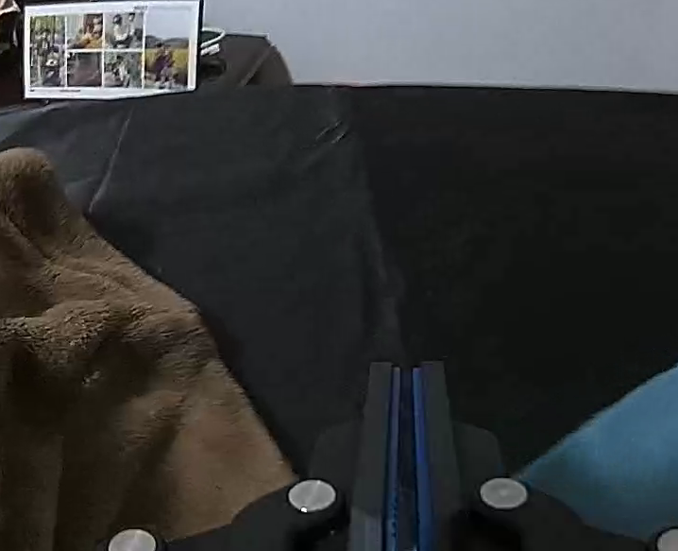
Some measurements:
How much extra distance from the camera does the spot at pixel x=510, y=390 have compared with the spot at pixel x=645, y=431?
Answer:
About 7.3 centimetres.
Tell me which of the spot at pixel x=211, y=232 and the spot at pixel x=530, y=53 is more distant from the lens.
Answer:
The spot at pixel x=530, y=53.
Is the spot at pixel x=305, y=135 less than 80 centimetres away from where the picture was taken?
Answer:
Yes.
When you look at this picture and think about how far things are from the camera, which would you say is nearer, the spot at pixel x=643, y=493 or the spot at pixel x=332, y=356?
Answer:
The spot at pixel x=643, y=493.
